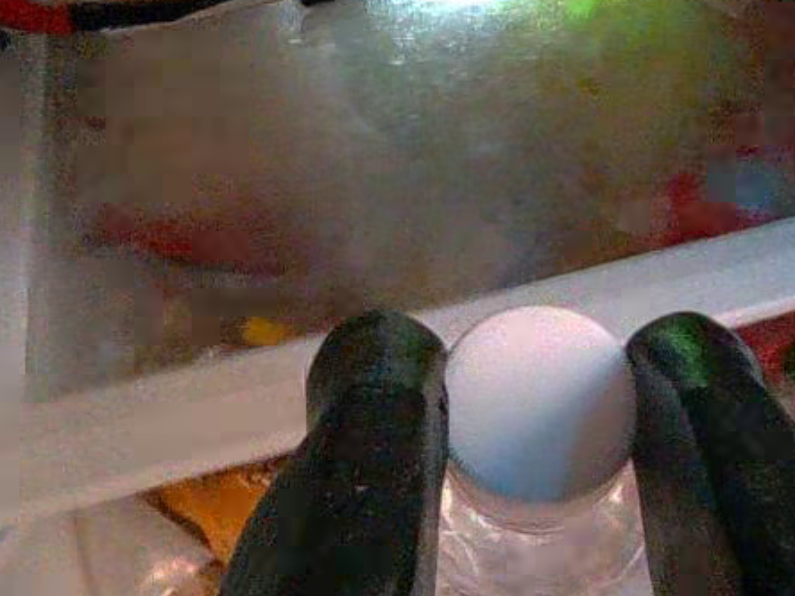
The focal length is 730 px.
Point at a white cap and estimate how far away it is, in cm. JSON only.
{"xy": [539, 380], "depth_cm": 9.6}
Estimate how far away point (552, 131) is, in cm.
37.6
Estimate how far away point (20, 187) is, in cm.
26.5
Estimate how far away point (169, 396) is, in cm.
23.2
